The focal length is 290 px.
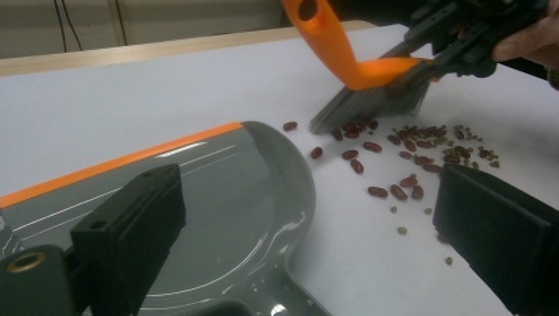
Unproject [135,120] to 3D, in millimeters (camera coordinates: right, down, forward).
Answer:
(-130, -34, 258)

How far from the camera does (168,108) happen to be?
10.95 inches

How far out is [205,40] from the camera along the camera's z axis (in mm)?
466

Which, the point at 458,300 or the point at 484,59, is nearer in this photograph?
the point at 458,300

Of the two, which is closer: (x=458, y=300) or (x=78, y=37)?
(x=458, y=300)

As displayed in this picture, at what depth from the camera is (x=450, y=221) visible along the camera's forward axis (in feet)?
0.282

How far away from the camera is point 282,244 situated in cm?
18.3

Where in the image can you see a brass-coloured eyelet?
(25, 263)

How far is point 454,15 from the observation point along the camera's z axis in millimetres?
243

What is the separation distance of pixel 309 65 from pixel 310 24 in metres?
0.222

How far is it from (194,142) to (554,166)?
1.176 ft

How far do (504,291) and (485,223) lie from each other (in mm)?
16

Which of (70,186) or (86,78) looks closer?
(70,186)

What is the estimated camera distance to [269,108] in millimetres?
303

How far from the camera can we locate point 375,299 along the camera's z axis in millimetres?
164

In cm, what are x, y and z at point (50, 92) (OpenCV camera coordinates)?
(-21.8, -6.2, 27.1)

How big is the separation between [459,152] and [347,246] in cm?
18.0

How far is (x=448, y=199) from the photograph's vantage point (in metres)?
0.086
